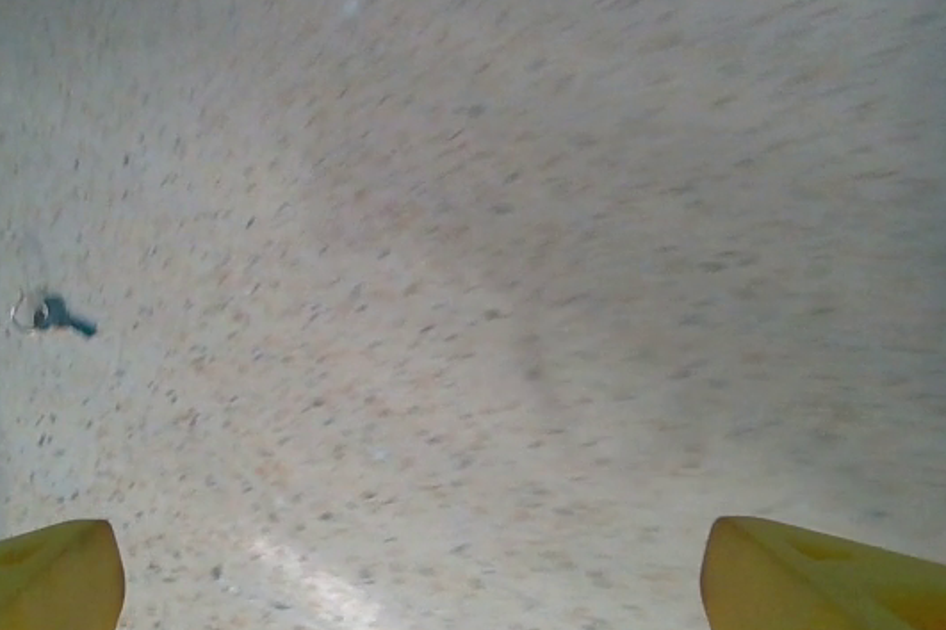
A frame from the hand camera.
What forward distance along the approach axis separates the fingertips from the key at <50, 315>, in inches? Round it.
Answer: 8 in
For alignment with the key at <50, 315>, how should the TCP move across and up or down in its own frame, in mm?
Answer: 154 mm to the left; 69 mm down
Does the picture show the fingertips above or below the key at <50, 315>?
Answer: below
